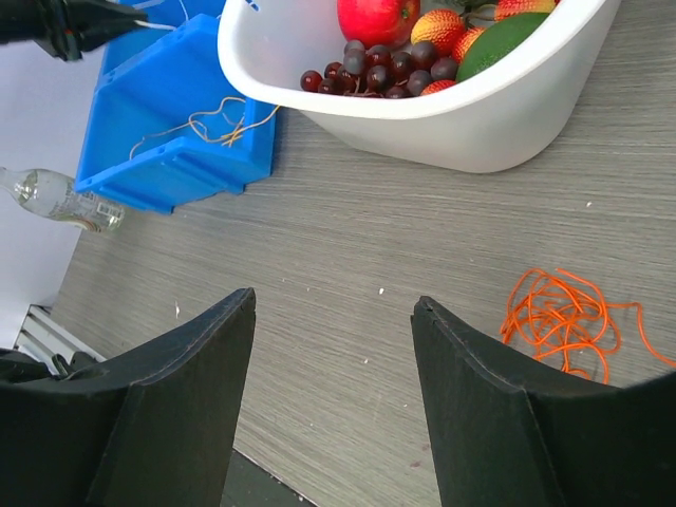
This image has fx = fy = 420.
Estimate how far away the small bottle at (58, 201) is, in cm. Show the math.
Actual size ≈ 6.1 cm
Edges: (53, 218), (66, 176)
Size in pixels = √((66 - 53)² + (218 - 176)²) = 44 px
Distance = focal length × actual size / size in pixels = 420 × 6.1 / 44 = 58.2 cm
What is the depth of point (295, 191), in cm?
44.9
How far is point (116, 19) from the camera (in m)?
0.443
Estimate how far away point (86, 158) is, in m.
0.498
